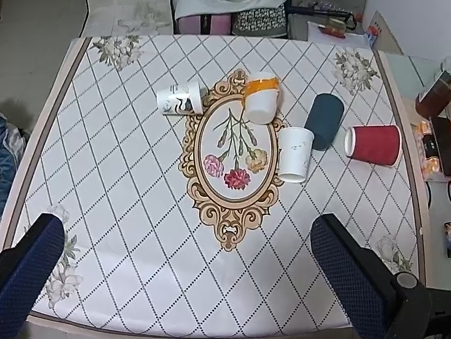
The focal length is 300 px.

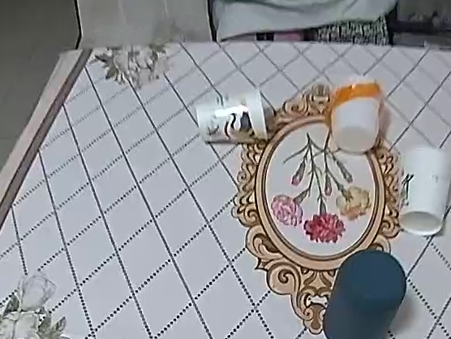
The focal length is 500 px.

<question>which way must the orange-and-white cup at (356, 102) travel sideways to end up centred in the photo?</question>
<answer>left</answer>
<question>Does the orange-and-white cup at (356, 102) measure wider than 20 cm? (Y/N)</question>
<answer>N</answer>
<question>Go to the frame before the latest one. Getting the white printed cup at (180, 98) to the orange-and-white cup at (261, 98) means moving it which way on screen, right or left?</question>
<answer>right</answer>
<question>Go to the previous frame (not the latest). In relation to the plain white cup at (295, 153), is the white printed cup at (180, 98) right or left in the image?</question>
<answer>left</answer>
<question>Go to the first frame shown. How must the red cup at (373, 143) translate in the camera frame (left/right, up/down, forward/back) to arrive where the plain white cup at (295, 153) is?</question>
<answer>18.0 cm to the left; 1.5 cm down; 0.2 cm forward</answer>
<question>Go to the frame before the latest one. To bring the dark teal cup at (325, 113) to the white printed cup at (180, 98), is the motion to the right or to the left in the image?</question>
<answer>left</answer>
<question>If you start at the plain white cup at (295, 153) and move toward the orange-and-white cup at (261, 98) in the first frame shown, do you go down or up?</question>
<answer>up</answer>
